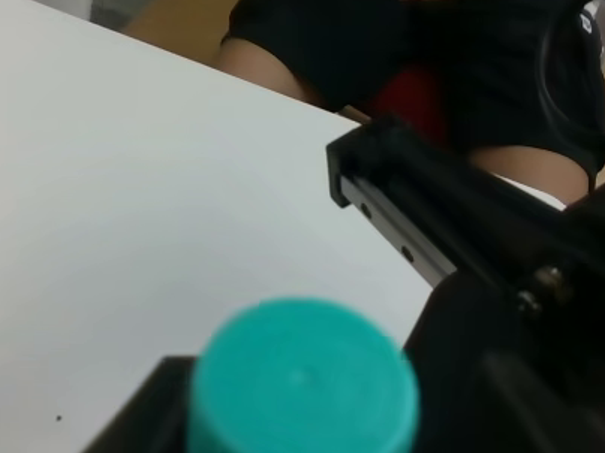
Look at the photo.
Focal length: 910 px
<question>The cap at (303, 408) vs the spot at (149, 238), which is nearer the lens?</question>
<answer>cap at (303, 408)</answer>
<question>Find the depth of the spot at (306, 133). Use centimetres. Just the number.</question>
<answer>51.2</answer>
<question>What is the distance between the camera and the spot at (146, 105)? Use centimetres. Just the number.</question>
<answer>49.0</answer>
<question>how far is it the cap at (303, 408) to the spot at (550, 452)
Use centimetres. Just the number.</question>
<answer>2.6</answer>
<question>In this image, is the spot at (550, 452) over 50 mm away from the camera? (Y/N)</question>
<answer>Y</answer>
